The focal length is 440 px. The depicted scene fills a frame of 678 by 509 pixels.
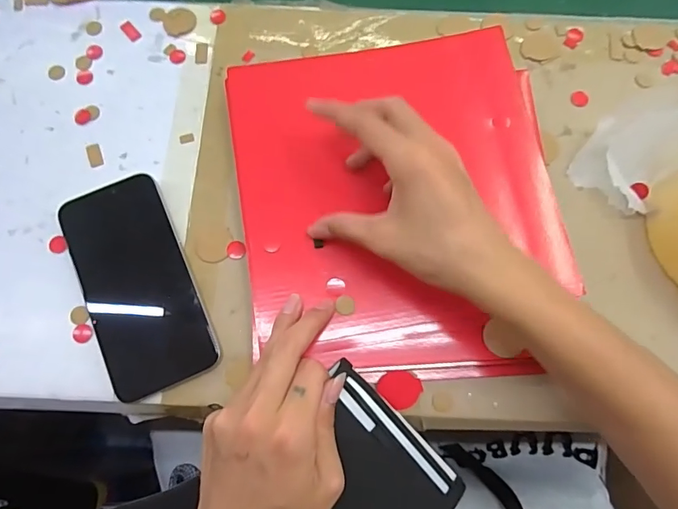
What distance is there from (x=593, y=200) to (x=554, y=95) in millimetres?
96

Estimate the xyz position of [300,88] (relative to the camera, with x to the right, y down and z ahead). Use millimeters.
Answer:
(-30, -128, 348)

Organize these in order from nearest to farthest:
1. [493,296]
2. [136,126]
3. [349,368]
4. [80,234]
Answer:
1. [493,296]
2. [349,368]
3. [80,234]
4. [136,126]

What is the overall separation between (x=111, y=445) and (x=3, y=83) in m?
0.910

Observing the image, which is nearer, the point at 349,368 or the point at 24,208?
the point at 349,368

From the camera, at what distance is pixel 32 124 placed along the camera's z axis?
1.175 feet

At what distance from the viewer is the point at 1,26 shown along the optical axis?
1.260 ft

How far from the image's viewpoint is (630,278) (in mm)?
336

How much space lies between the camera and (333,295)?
1.012 feet

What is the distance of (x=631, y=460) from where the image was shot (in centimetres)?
26.3

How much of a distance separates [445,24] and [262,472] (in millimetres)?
382

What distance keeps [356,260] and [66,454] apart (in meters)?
1.086

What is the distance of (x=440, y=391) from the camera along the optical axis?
0.306 meters

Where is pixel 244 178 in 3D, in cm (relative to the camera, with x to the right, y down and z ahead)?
(-7.0, -5.5, 32.6)

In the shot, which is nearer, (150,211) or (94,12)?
(150,211)

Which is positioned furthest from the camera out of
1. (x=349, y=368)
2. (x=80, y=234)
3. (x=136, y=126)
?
(x=136, y=126)

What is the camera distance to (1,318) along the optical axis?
31.9cm

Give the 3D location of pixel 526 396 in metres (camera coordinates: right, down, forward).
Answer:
(0.127, 0.097, 0.304)

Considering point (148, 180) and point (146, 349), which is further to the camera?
point (148, 180)

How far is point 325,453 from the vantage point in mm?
249

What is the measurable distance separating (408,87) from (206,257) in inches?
8.13

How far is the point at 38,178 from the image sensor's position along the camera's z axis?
34.5 centimetres

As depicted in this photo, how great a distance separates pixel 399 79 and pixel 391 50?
1.13 inches
